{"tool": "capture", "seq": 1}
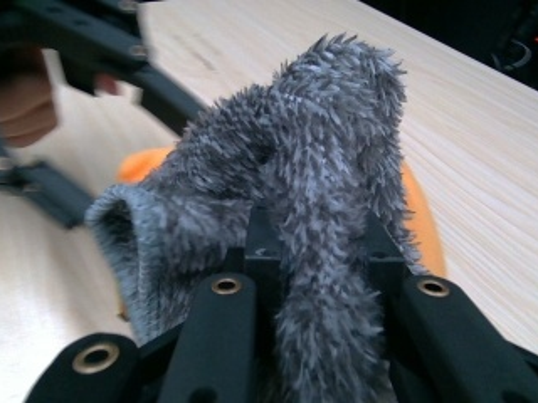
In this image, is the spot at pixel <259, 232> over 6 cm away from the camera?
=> yes
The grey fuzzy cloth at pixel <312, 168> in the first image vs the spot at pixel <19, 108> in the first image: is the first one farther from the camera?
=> no
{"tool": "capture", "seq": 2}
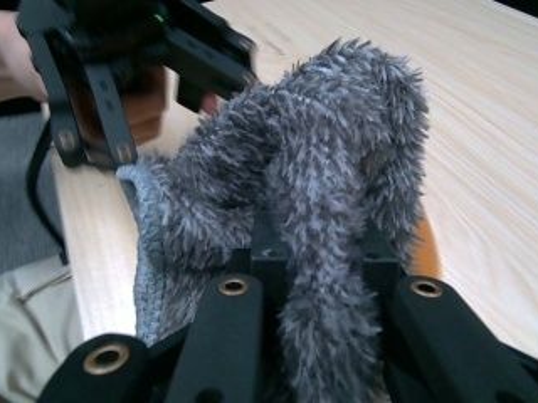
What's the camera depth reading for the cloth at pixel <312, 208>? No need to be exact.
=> 8 cm
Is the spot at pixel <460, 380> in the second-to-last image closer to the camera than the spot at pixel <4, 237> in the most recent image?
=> yes
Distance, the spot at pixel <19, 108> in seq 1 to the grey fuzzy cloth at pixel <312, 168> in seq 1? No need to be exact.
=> 16 cm
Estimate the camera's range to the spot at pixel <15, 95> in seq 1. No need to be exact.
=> 17 cm
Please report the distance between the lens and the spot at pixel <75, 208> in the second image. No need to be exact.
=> 28 cm
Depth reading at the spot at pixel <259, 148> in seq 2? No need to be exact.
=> 9 cm
